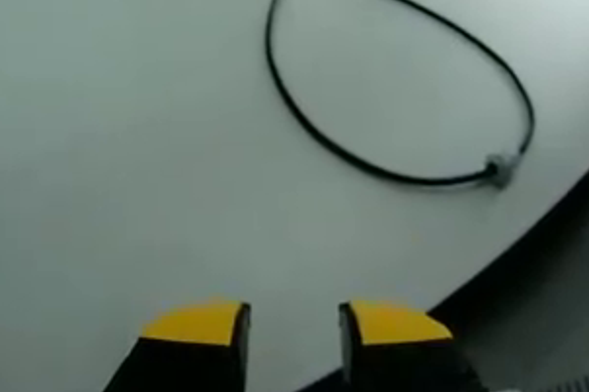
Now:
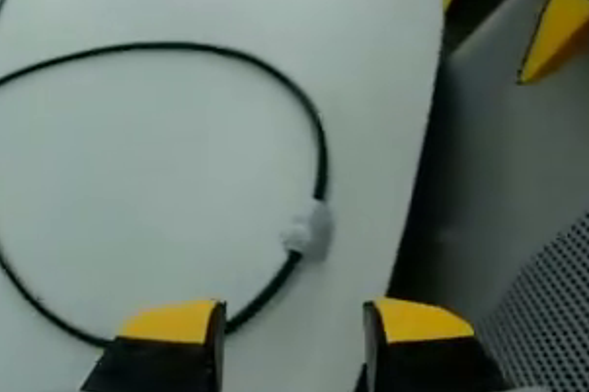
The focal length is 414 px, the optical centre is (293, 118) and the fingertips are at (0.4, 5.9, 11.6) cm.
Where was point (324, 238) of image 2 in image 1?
[508, 176]
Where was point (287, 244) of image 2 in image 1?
[491, 159]
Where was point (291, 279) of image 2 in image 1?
[480, 183]
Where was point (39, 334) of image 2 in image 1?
[291, 133]
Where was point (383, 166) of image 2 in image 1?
[559, 163]
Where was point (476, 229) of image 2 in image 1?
out of view
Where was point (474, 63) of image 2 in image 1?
out of view
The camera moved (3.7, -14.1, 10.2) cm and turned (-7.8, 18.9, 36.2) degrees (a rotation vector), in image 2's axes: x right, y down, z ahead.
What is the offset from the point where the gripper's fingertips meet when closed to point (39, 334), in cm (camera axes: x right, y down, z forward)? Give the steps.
Match in image 1: (291, 133)
Lens distortion: too large to triangulate
Depth ≈ 20.1 cm
Right of the camera ≈ -16.2 cm
Down from the camera ≈ 13.8 cm
From the fingertips = (right, down, depth) − fingertips = (-16.2, 13.8, 20.1) − (0.4, 5.9, 11.6) = (-16.6, 7.9, 8.5) cm
Between the fingers? no
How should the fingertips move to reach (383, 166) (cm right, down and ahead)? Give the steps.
Match in image 1: (559, 163)
Lens distortion: too large to triangulate
Depth ≈ 25.4 cm
Right of the camera = (x − centre x) × depth / focal length = (383 − 293) × 25.4 / 414 = 5.5 cm
Down from the camera = (y − centre y) × depth / focal length = (166 − 118) × 25.4 / 414 = 2.9 cm
From the fingertips = (right, down, depth) − fingertips = (5.5, 2.9, 25.4) − (0.4, 5.9, 11.6) = (5.1, -3.0, 13.8) cm
Between the fingers? no
